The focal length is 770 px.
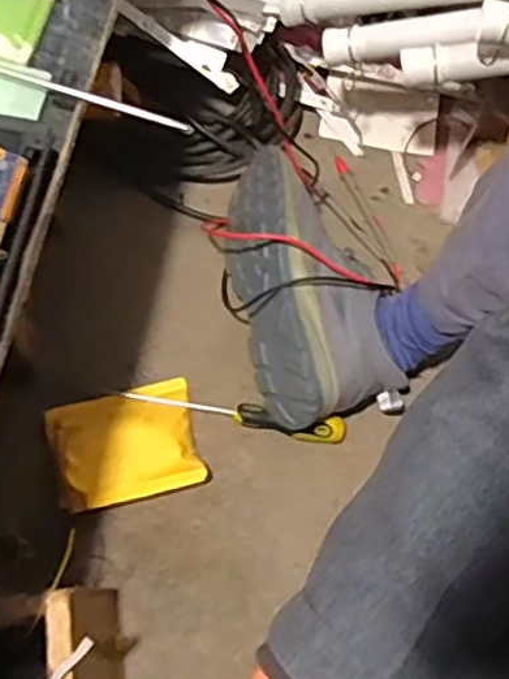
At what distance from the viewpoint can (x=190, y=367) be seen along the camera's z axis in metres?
0.738

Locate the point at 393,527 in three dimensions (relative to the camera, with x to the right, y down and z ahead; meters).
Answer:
(0.059, 0.078, 0.335)

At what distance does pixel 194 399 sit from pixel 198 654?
21.2 cm

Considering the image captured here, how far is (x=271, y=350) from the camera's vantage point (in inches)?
26.90

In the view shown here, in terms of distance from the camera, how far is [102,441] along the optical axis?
0.671m

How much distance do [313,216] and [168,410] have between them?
0.222 meters

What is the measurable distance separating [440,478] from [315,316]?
33.6 cm

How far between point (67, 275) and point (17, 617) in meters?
0.311

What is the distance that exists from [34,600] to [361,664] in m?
0.334

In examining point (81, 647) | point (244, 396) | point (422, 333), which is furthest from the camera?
point (244, 396)

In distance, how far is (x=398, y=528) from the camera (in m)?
0.332

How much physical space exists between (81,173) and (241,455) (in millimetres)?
315

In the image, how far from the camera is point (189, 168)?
78.4 centimetres

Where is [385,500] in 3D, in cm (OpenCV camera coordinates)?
(5.7, 6.9, 34.6)

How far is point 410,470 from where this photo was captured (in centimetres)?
34.5

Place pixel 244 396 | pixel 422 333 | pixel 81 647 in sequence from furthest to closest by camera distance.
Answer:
1. pixel 244 396
2. pixel 422 333
3. pixel 81 647

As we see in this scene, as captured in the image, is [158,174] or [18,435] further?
[158,174]

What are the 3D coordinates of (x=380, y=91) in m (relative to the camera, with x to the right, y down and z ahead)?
(0.137, -0.269, 0.812)

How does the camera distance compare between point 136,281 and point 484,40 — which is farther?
point 136,281

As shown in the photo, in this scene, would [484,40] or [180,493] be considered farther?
[180,493]

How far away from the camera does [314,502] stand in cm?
69.6

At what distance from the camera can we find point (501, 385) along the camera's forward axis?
0.330m

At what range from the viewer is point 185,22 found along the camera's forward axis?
69.5cm
